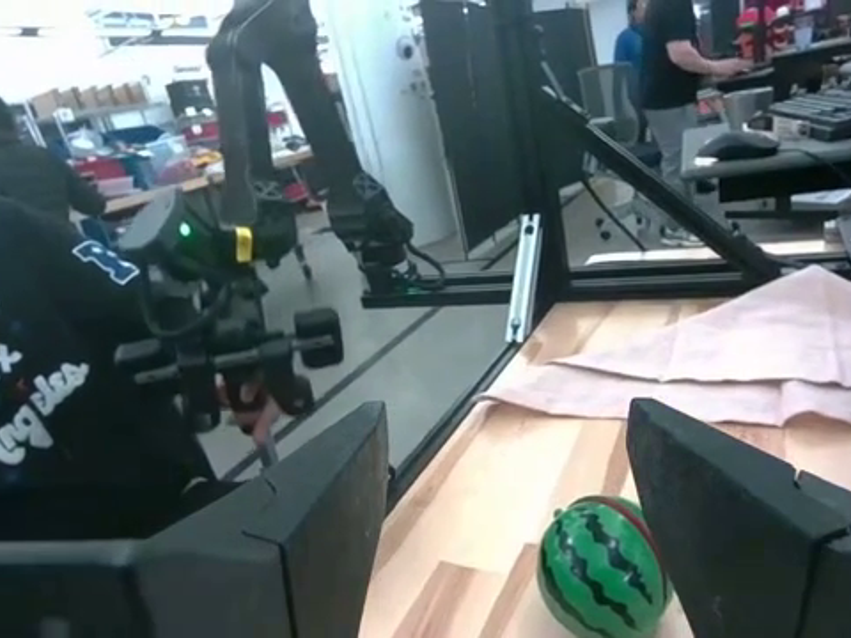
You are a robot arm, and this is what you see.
Reading the photo left to right like a line of English text, do you come to the green striped ball at (x=603, y=582) before or after the photo's centre?
1) before
2) after
Answer: 2
To make the centring error on the green striped ball at (x=603, y=582) worse, should the camera be rotated right or left?
1) right
2) left
Answer: 2
